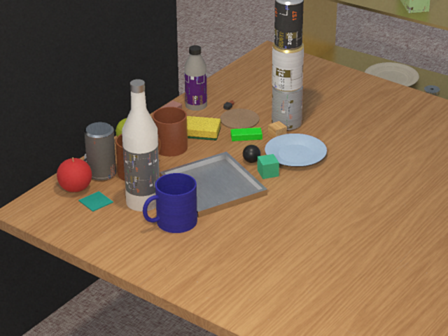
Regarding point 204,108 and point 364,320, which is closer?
point 364,320

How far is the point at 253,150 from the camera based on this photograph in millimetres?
2837

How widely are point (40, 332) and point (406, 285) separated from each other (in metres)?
1.375

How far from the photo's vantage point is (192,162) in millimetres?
2838

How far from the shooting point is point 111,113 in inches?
137.12

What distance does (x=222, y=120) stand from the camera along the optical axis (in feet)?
9.918

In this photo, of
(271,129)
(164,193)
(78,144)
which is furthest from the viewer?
(78,144)

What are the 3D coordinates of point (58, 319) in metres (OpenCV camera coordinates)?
(-0.478, 0.438, 3.541)

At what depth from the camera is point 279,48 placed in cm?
287.3

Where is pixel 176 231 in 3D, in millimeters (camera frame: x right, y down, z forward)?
(-103, 136, 2626)

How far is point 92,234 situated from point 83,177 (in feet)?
0.522

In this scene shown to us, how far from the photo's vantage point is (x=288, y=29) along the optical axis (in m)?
2.833

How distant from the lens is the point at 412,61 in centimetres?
486.8

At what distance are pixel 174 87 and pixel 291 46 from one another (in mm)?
893

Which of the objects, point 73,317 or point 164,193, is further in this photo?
point 73,317

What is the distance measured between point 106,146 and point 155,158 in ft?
0.525

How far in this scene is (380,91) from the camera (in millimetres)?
3149
